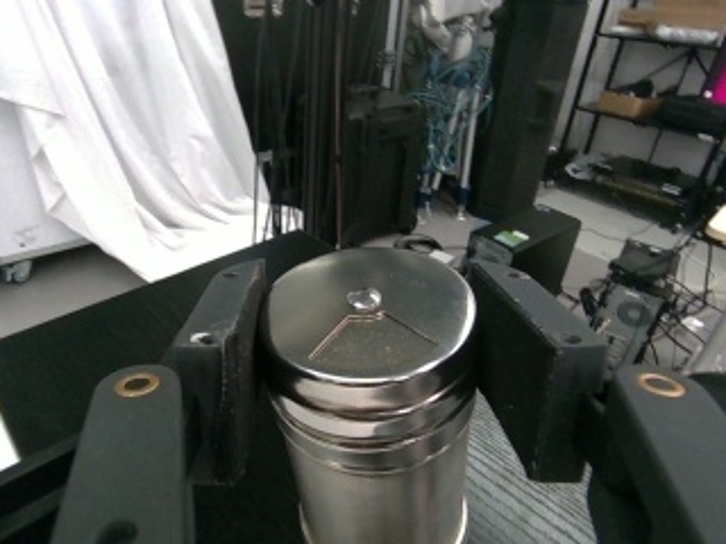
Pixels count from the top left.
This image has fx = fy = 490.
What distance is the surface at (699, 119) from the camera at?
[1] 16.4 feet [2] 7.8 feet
[2]
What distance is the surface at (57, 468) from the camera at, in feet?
0.2 feet
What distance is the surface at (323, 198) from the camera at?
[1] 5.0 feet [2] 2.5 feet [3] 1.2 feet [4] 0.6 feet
[1]
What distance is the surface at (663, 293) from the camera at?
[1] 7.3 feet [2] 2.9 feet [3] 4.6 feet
[3]
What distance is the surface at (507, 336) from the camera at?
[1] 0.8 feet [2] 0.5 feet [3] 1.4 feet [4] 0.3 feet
[4]
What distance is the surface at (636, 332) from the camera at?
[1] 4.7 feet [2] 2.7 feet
[1]
